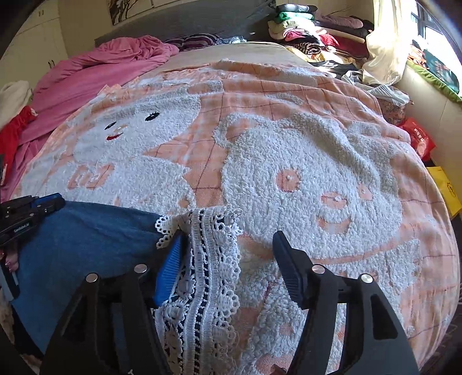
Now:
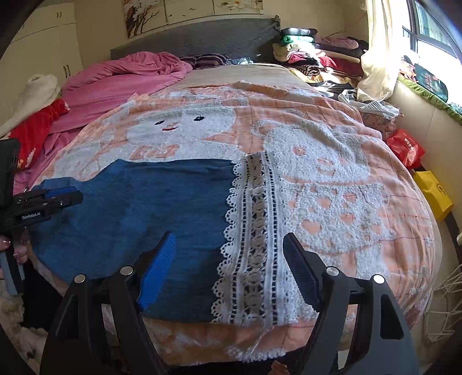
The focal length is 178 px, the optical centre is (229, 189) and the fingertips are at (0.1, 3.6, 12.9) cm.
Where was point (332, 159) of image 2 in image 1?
[348, 191]
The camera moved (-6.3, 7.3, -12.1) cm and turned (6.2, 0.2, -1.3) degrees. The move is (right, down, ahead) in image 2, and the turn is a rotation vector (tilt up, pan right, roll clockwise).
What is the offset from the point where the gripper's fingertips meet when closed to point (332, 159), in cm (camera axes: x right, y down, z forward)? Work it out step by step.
Same point in image 1: (348, 191)
Lens distortion: too large to triangulate
Depth by eye ≈ 26.4 cm
Right of the camera ≈ 17.8 cm
Down from the camera ≈ -5.3 cm
From the fingertips = (right, down, depth) - fingertips = (17.8, -5.3, 26.4) - (0.1, 3.6, 12.9) = (17.7, -8.9, 13.5) cm
Between the fingers? no
